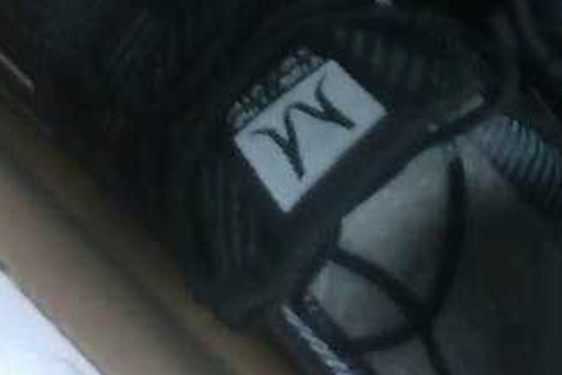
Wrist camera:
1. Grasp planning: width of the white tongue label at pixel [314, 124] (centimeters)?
2.6 centimeters.
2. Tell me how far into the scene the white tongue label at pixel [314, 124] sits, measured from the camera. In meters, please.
0.191 meters.
